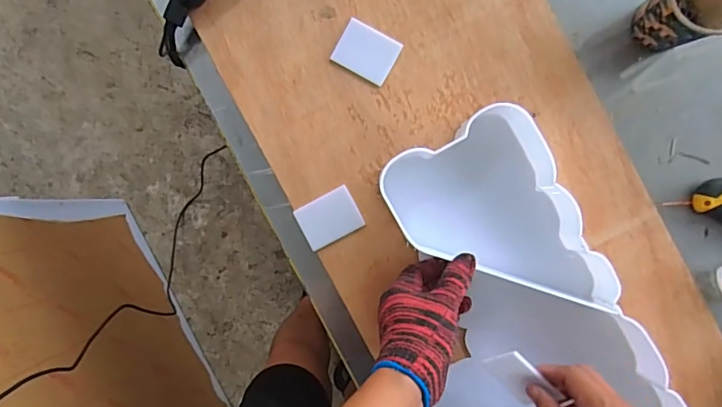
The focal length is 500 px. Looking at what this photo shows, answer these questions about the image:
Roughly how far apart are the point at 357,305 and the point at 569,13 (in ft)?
1.287

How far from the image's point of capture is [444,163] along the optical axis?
0.543 m

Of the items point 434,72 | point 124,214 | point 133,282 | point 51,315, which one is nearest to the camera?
point 434,72

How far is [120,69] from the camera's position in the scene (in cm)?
130.7

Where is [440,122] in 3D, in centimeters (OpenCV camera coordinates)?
(8.4, -8.6, 54.0)

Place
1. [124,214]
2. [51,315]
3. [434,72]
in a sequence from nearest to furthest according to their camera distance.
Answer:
[434,72] < [51,315] < [124,214]

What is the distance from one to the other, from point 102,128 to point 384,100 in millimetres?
1074

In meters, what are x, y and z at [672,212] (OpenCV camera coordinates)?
(0.328, 0.010, 0.546)

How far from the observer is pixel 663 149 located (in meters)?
0.553

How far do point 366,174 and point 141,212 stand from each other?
976 mm

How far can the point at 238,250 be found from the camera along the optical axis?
1.291m

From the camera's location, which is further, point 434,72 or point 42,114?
point 42,114

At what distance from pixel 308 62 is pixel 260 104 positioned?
0.069 m

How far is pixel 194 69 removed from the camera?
0.561 meters

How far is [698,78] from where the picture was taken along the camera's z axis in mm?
547

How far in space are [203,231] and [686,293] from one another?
1.086 metres

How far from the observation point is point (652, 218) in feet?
1.756

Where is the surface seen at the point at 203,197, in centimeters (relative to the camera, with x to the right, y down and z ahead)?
(-41.9, -1.7, 129.3)

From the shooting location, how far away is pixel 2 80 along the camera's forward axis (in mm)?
1310

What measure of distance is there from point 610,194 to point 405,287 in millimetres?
243

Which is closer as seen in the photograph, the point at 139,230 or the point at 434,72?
the point at 434,72

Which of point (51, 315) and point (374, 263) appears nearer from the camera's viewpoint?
point (374, 263)

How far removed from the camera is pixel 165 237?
1298mm
